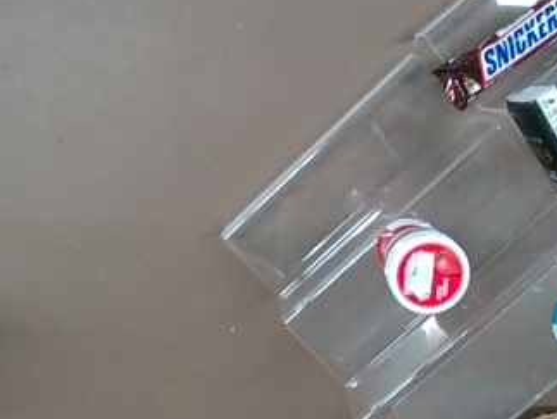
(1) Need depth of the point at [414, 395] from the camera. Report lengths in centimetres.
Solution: Approximately 53 centimetres
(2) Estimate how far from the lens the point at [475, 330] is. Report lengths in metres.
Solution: Approximately 0.52 metres
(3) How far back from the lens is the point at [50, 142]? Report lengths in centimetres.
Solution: Approximately 61 centimetres
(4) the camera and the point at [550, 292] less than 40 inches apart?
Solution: Yes
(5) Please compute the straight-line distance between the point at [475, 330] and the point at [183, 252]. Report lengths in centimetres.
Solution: Approximately 26 centimetres
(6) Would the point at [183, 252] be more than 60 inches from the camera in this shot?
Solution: No
